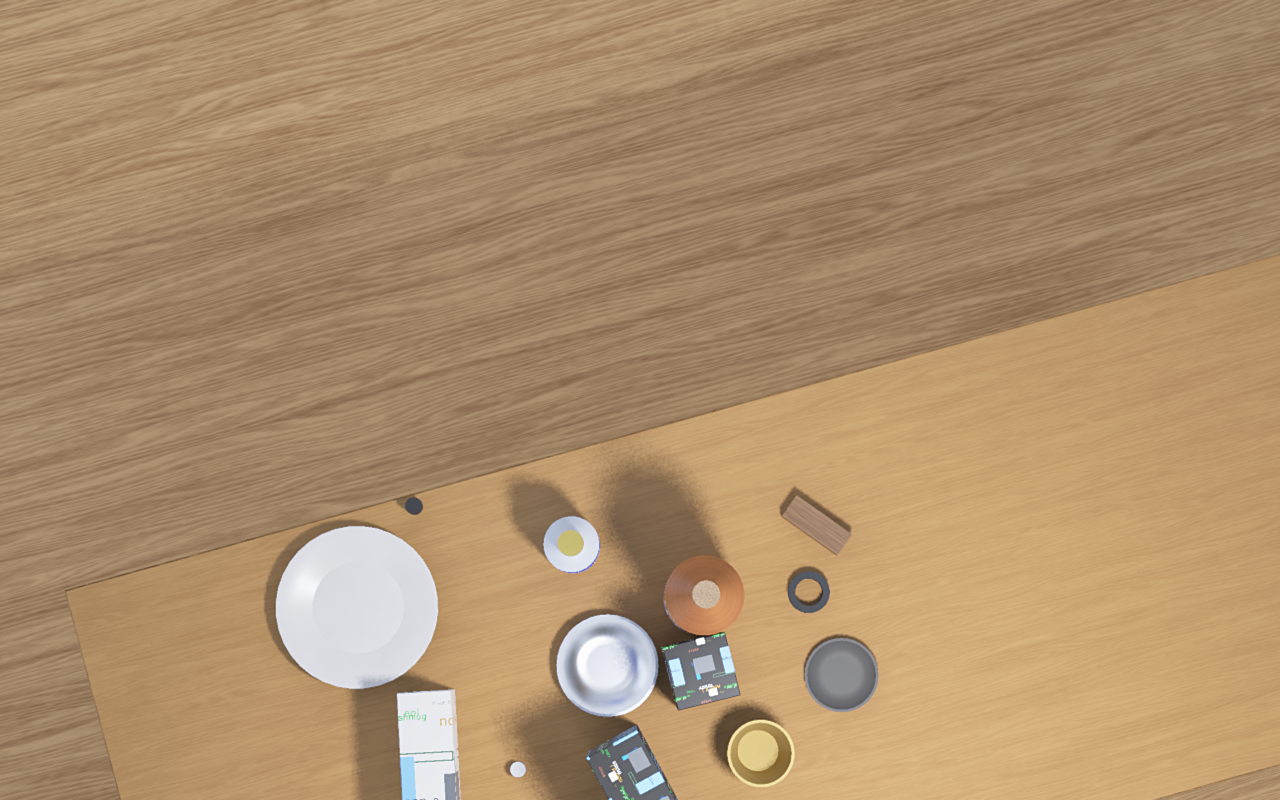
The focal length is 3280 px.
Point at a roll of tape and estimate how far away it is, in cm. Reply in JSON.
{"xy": [820, 582], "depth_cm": 383.5}
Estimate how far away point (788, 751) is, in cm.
376.5
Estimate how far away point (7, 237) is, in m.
4.834
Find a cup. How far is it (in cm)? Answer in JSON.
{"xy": [761, 753], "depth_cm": 383.6}
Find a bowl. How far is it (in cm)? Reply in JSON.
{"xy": [841, 675], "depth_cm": 384.2}
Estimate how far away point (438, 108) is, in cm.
484.8
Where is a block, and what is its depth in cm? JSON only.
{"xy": [816, 525], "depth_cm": 383.3}
